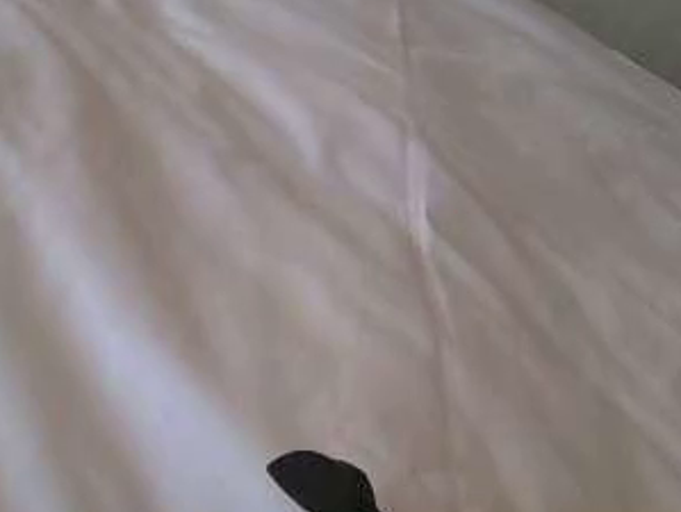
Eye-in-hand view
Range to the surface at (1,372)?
268 millimeters.
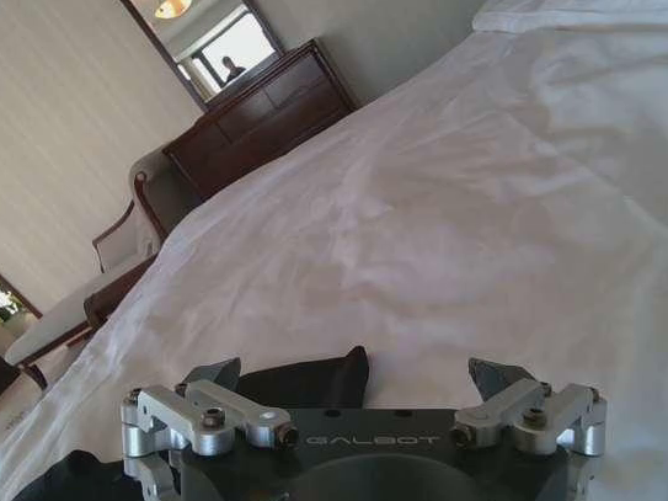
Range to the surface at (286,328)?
493 millimeters.
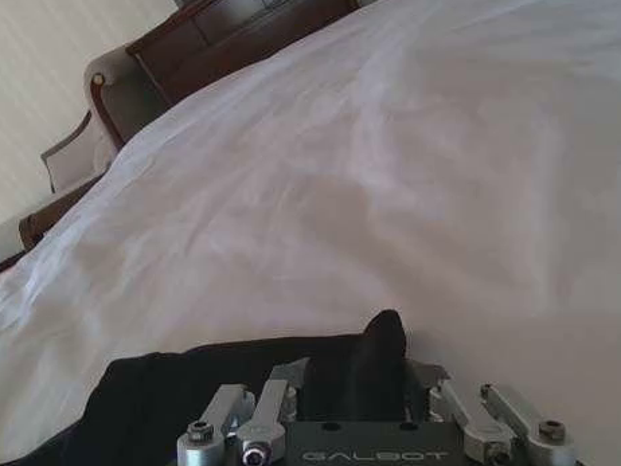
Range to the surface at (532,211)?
259 millimeters.
